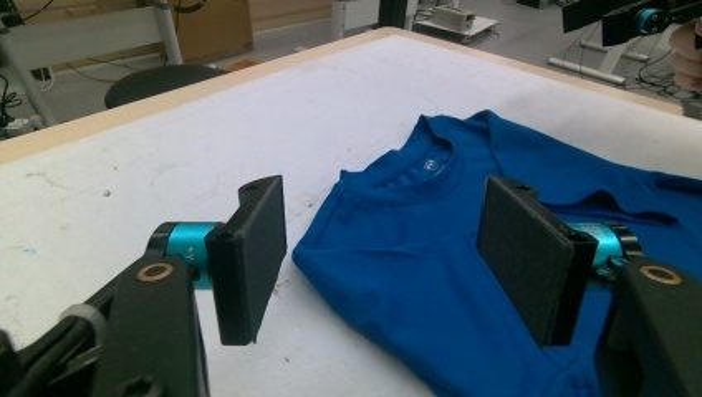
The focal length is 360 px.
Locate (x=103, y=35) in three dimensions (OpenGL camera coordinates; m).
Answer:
(-1.019, 0.671, -1.465)

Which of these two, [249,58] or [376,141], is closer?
[376,141]

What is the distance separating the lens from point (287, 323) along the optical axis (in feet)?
0.64

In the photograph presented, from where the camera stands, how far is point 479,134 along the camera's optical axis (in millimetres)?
354

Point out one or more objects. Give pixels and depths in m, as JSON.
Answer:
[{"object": "T-shirt", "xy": [462, 248], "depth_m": 0.239}]

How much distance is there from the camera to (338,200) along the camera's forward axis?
10.23 inches

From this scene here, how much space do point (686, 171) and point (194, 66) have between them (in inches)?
43.59

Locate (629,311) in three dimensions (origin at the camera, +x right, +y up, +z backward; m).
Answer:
(0.050, -0.020, -0.063)

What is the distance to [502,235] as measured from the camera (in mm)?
98

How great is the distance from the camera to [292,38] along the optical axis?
8.580ft

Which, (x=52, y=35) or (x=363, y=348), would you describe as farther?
(x=52, y=35)

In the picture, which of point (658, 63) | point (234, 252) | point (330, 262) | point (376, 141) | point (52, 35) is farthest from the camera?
point (658, 63)

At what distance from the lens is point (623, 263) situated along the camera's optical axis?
7.1 centimetres

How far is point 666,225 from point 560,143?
107 millimetres

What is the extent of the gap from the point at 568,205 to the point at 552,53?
2933 millimetres

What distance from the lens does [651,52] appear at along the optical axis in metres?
2.73

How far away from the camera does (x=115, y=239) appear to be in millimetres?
232

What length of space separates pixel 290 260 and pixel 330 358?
68 millimetres
